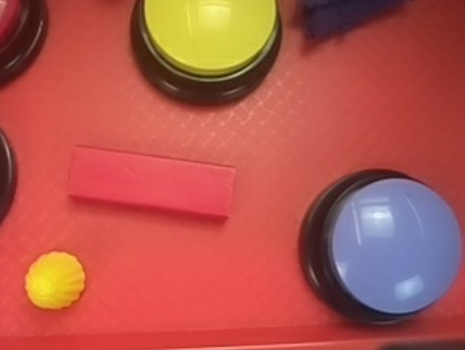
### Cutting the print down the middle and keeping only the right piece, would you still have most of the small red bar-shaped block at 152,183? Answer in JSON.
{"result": "no"}

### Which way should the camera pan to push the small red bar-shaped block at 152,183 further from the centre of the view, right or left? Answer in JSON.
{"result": "right"}

